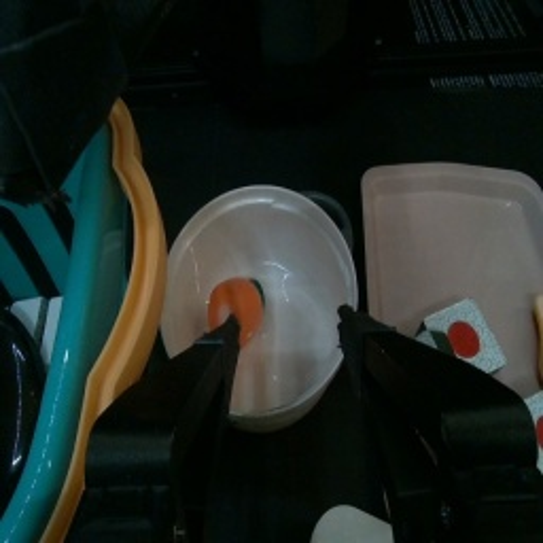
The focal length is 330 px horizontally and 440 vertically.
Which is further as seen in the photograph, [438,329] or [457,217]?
[457,217]

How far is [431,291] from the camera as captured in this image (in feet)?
0.887

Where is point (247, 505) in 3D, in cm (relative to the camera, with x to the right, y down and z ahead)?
(-1.6, 11.1, 21.1)

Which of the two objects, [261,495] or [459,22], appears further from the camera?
[459,22]

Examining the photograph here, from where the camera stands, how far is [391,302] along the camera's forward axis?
268 mm

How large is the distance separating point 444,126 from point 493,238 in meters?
0.116

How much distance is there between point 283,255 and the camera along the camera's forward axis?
26.3cm

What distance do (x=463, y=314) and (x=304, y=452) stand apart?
0.132m

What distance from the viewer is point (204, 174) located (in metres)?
0.335

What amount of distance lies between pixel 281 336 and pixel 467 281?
160 mm

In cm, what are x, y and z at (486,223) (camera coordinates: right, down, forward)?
(19.2, -3.4, 29.5)

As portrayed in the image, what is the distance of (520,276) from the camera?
273 millimetres

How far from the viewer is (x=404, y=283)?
0.900ft

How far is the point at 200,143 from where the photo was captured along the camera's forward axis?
1.164 ft

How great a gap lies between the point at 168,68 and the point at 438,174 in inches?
12.12

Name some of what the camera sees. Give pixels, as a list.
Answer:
- white pot (295, 223)

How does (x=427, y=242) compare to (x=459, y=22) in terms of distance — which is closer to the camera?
(x=427, y=242)

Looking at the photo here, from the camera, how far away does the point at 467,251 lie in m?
0.285
